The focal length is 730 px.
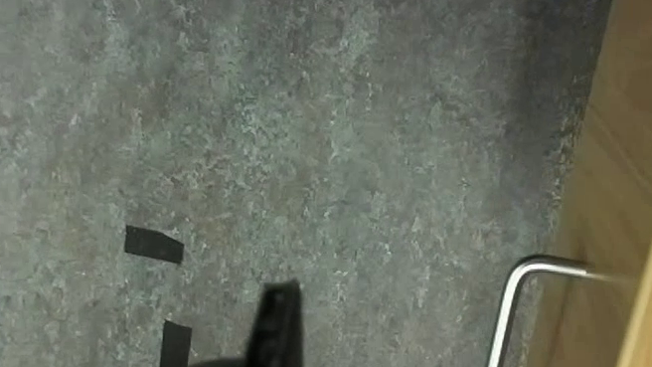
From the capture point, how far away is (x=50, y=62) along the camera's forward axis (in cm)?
115.9

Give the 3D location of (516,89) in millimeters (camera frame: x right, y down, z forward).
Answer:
(272, -134, 1039)

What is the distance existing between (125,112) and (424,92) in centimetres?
46.7

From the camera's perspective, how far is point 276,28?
108.3 cm

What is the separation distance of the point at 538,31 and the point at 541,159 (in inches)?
7.16

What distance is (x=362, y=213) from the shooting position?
44.43 inches

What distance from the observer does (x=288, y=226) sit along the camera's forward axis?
3.794 feet

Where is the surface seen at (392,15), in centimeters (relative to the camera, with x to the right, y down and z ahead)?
(9.5, -23.8, 104.7)

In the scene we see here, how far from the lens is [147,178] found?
1.18m

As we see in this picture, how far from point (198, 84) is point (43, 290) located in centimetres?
47.1

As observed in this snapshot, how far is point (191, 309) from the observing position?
122.8 centimetres

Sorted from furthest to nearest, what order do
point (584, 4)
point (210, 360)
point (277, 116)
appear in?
point (210, 360) → point (277, 116) → point (584, 4)

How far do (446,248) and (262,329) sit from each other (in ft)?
3.29

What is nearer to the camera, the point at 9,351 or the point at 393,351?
the point at 393,351

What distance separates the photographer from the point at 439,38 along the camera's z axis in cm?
104.2

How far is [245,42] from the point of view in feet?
3.60

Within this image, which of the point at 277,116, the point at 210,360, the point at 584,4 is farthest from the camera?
the point at 210,360

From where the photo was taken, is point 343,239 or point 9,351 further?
point 9,351

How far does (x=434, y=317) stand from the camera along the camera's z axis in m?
1.15

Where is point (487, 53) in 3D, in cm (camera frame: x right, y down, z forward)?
(22.9, -18.3, 103.5)

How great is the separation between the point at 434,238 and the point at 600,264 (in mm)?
852

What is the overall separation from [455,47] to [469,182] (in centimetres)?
19.9

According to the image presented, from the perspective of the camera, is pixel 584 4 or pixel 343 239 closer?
pixel 584 4
